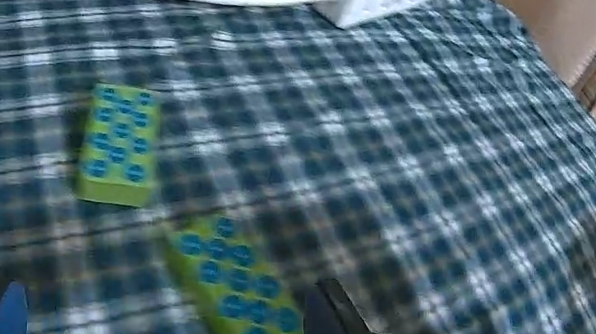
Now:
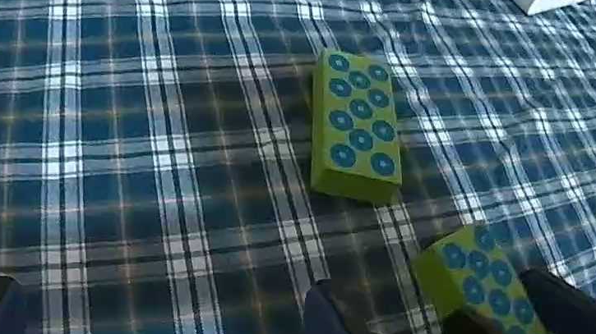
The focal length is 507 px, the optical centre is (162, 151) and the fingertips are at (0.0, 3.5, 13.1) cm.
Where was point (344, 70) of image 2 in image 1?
[113, 100]
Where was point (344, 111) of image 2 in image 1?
[106, 133]
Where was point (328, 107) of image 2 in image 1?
[93, 131]
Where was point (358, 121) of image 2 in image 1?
[118, 140]
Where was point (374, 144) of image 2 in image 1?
[130, 157]
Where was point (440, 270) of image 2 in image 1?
[181, 255]
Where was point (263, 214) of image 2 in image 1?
[39, 219]
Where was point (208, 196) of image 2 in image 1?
out of view
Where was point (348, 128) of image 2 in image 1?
[108, 147]
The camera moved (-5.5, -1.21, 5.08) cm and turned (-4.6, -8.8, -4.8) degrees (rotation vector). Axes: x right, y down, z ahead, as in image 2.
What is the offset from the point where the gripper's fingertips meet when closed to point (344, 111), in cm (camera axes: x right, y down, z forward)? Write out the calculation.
In image 1: (106, 133)
Lens distortion: small
With the camera's turn undone = (106, 133) rotated by (4.6, 8.8, 4.8) degrees = (187, 91)
Parallax in x = 187 − 344 = -157 px
Pixels from centre = 187 − 162 = 25 px
Depth = (focal length × move right − pixels from centre × move ahead) / parallax = (507 × (-5.5) − 25 × 5.08) / (-157) = (-2788.5 − 127) / (-157) = -2915.5 / (-157) = 18.6 cm
Right of the camera ≈ 7.0 cm
Down from the camera ≈ -1.6 cm
From the fingertips = (right, down, depth) − fingertips = (7.0, -1.6, 18.6) − (0.0, 3.5, 13.1) = (7.0, -5.1, 5.5) cm
Between the fingers? no
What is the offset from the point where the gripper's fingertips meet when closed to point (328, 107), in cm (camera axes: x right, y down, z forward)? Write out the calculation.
In image 1: (93, 131)
Lens distortion: small
With the camera's turn undone = (93, 131) rotated by (4.6, 8.8, 4.8) degrees = (175, 88)
Parallax in x = 175 − 328 = -153 px
Pixels from centre = 175 − 162 = 13 px
Depth = (focal length × move right − pixels from centre × move ahead) / parallax = (507 × (-5.5) − 13 × 5.08) / (-153) = (-2788.5 − 66.04) / (-153) = -2854.54 / (-153) = 18.7 cm
Right of the camera ≈ 6.4 cm
Down from the camera ≈ -1.7 cm
From the fingertips = (right, down, depth) − fingertips = (6.4, -1.7, 18.7) − (0.0, 3.5, 13.1) = (6.4, -5.2, 5.6) cm
Between the fingers? no
